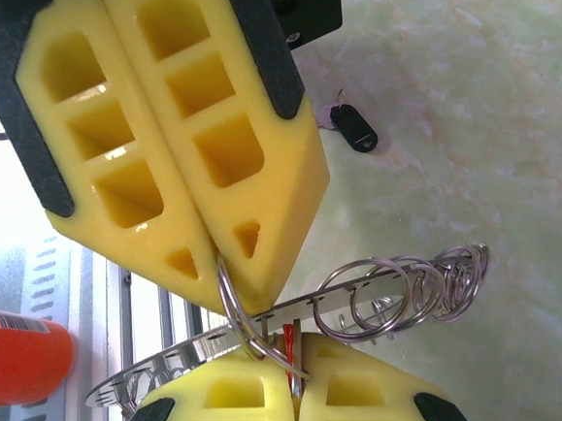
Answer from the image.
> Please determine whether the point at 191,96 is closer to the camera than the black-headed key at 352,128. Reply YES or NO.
YES
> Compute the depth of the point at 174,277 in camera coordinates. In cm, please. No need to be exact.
It's roughly 7 cm from the lens.
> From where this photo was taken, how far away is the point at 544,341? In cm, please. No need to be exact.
21 cm.
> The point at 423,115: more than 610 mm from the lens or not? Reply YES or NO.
NO
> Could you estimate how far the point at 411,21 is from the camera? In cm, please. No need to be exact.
Looks like 33 cm.
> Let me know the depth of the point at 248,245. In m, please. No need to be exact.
Roughly 0.07 m.
